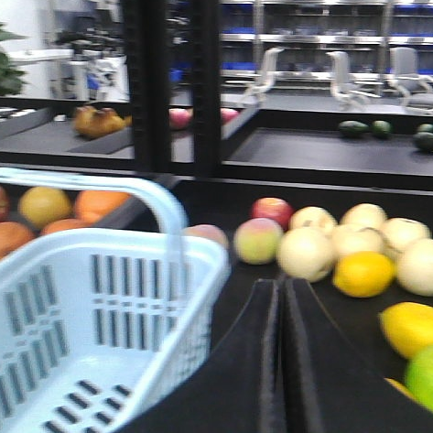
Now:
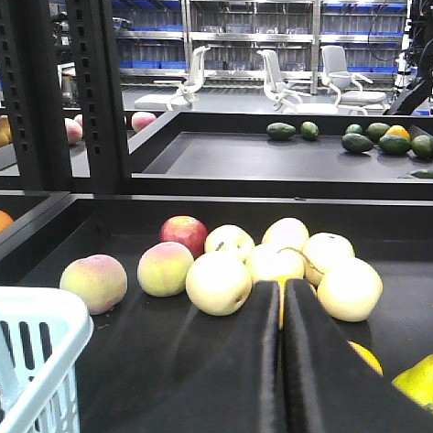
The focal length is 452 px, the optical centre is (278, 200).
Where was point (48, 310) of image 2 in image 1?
[192, 252]
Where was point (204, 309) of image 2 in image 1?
[292, 276]
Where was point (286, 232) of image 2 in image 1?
[364, 216]
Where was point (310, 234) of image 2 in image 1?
[387, 218]
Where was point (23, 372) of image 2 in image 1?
[167, 300]
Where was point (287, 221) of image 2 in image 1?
[366, 206]
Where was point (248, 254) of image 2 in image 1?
[331, 231]
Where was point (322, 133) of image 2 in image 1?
[393, 131]
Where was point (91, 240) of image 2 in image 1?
[192, 215]
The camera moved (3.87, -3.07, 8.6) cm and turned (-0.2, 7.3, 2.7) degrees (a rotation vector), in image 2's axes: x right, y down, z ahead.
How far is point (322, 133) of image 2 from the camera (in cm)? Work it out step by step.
Same point in image 1: (393, 131)
Lens distortion: small
Corrected for the turn = (393, 131) rotated by (0.2, -7.3, -2.7) degrees = (330, 127)
Parallax in x = 330 − 322 = 8 px, too small to triangulate
Depth by eye ≈ 157.8 cm
